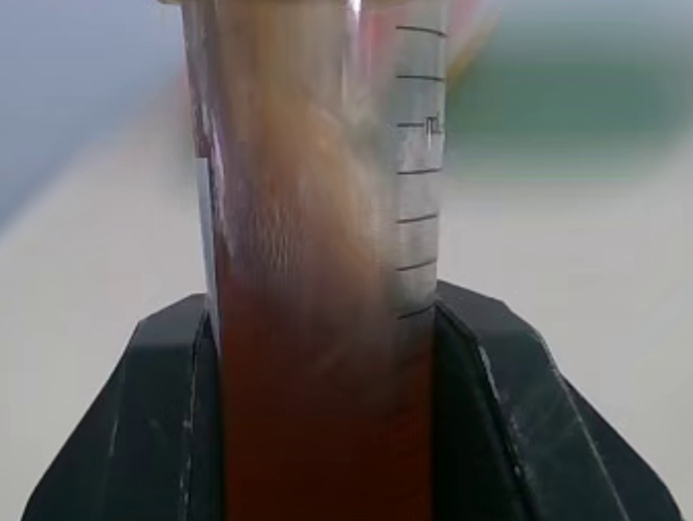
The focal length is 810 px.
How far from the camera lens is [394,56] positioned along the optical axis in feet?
0.242

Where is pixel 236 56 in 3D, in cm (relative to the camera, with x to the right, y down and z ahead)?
(-1.0, -1.9, 7.3)

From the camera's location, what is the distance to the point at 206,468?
7.2 cm

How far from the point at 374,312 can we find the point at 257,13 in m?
0.029

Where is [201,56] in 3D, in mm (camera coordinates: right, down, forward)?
(-14, -19, 77)

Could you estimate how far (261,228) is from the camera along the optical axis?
0.249ft

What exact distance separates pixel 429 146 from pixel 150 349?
3.3cm

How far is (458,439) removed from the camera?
0.078 m

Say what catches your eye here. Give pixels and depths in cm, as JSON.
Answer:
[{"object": "tube", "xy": [327, 423], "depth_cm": 7.8}]

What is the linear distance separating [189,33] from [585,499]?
0.054 meters

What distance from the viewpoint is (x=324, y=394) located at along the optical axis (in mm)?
77

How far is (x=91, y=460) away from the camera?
0.214 ft

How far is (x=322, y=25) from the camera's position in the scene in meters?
0.071

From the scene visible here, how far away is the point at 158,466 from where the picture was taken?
64mm
